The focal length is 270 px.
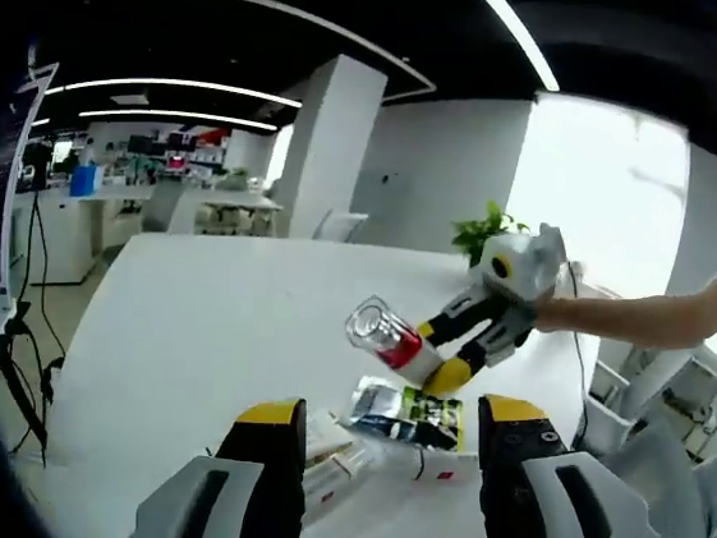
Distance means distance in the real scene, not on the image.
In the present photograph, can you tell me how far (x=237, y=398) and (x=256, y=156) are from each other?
6135 millimetres

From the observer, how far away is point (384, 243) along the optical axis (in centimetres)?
330.2

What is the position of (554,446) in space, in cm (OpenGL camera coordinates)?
(6.0, -5.5, -5.3)

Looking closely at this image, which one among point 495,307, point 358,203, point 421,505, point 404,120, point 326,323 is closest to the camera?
point 421,505

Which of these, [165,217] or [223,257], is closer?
[223,257]

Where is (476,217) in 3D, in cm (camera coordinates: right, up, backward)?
(114.1, 51.4, -244.1)

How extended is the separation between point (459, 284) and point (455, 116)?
2384 mm

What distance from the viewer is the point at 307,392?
12.85 inches

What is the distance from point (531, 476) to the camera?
4.4cm

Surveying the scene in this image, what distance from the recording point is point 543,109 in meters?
1.814

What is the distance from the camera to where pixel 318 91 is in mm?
2417

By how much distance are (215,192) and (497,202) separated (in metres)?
2.860

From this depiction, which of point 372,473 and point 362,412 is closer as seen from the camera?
point 372,473

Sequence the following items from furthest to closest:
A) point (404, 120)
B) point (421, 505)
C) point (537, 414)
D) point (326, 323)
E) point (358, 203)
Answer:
point (358, 203)
point (404, 120)
point (326, 323)
point (421, 505)
point (537, 414)

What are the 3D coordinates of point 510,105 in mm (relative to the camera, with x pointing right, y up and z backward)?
(1488, 1703, -2055)

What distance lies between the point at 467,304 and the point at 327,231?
3.740ft

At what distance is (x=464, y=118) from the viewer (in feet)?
8.045

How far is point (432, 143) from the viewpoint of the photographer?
2772 millimetres

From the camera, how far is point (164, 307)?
0.416m

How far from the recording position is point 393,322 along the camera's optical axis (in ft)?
0.686

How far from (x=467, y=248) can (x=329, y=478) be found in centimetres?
105.1

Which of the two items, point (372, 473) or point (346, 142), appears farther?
point (346, 142)

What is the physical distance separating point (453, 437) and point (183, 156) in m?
5.279
